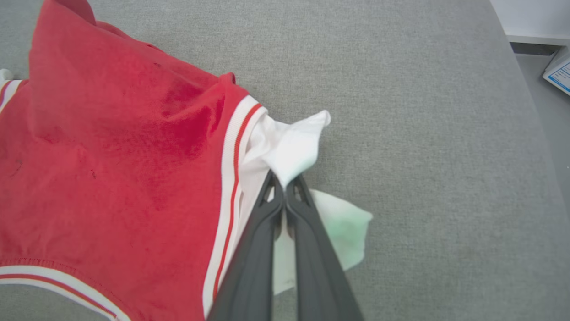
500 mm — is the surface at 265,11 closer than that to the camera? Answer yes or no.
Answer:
Yes
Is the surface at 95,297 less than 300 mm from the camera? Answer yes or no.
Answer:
Yes
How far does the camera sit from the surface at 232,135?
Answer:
The depth at the surface at 232,135 is 149 mm.
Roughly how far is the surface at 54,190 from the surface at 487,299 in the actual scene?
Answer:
A string stretched from the surface at 54,190 to the surface at 487,299 would measure 356 mm.
